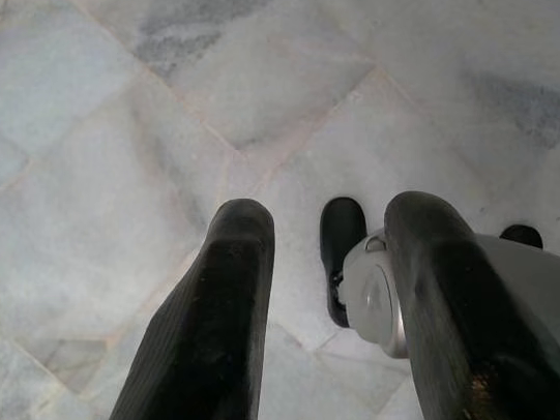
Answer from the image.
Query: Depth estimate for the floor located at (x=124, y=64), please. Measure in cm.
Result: Somewhere near 65.2 cm.
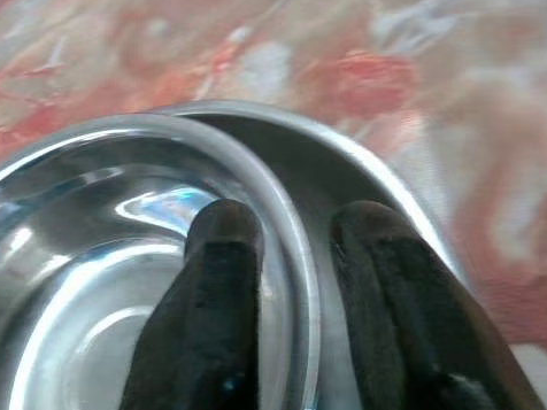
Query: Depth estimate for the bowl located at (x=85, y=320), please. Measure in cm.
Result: Somewhere near 15.6 cm.
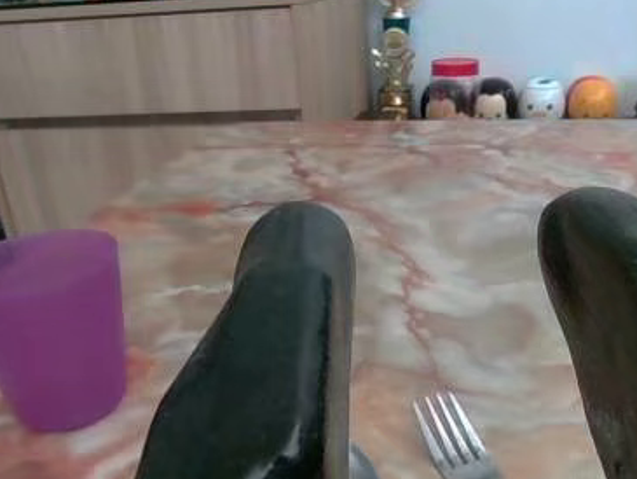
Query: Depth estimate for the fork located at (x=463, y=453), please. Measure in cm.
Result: Somewhere near 29.1 cm.
